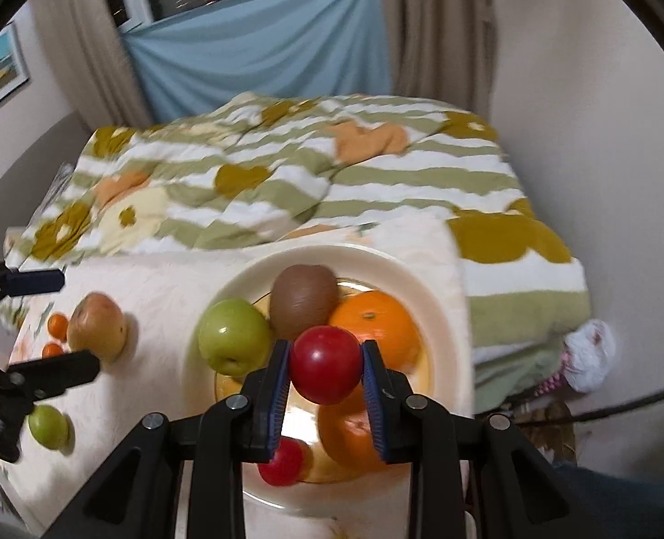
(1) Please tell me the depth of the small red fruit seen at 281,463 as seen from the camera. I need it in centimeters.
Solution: About 13.4 cm.
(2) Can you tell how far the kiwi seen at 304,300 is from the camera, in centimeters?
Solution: About 18.6 cm.
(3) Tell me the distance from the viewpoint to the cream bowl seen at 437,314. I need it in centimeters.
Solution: About 18.4 cm.
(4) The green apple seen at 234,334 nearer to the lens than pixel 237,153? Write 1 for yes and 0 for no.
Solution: 1
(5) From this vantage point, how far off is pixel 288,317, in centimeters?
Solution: About 18.5 cm.
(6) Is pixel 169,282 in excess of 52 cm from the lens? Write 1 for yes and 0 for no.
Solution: 0
